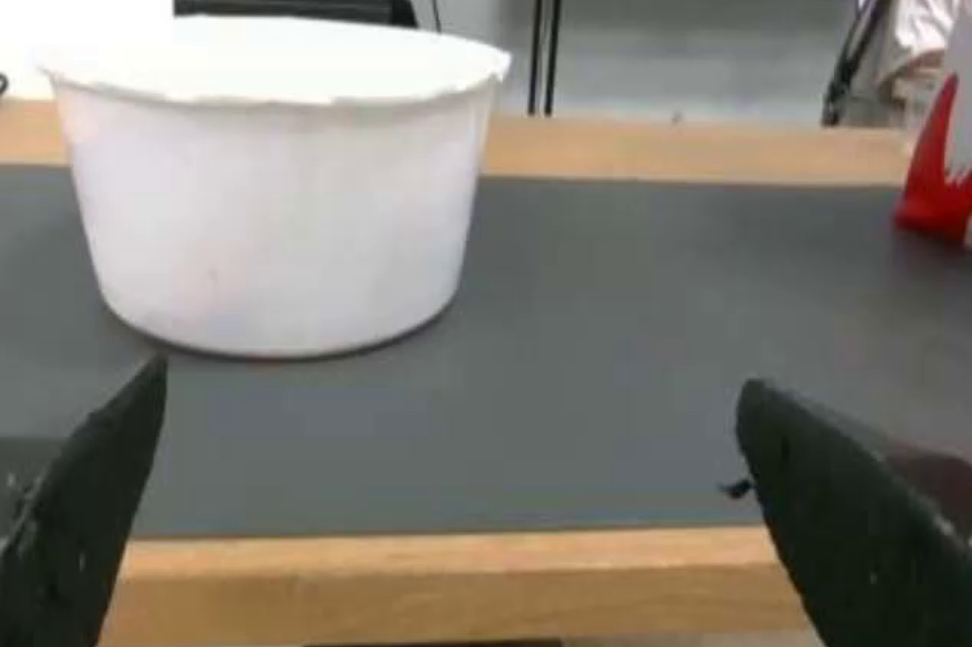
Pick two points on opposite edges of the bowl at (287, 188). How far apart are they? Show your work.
True span ≈ 18.7 cm
Edges: (72, 182), (473, 194)
Apparent span = √((473 − 72)² + (194 − 182)²) = 401 px
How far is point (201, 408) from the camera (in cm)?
30.8
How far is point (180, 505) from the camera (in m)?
0.259
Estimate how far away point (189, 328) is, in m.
0.336
